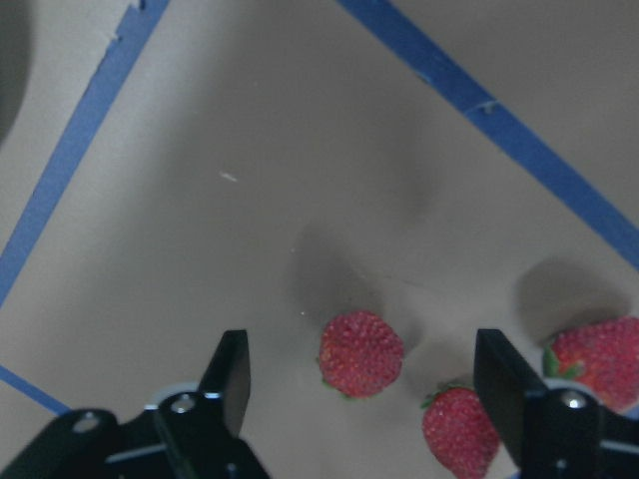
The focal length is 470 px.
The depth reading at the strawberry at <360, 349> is 16 centimetres.
